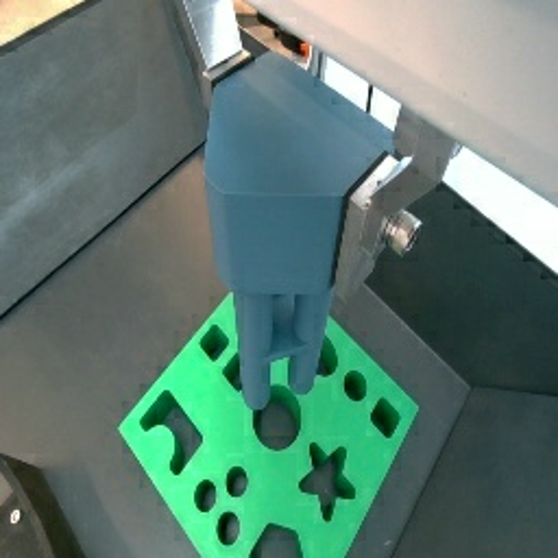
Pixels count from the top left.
Has the surface at (243, 129) got more than 6.9 cm of space between it and the camera? -> yep
depth from camera for the surface at (452, 443)
I need it in centimeters. No need to be exact. -> 40
Is the gap between the camera and the surface at (99, 83) smaller than 20 cm? -> nope
Can you tell how much farther the camera is from the surface at (179, 251) than from the surface at (110, 393)? I need it in centimeters. No need to be exact. -> 8
Distance of the surface at (99, 240) from camera < 82 cm? -> yep
Distance of the surface at (31, 323) from the lens? I need it in centimeters. No need to be exact. -> 45
What distance is there between the surface at (99, 240) and the surface at (179, 251)? I need it in centimeters. No need to be exact. -> 12
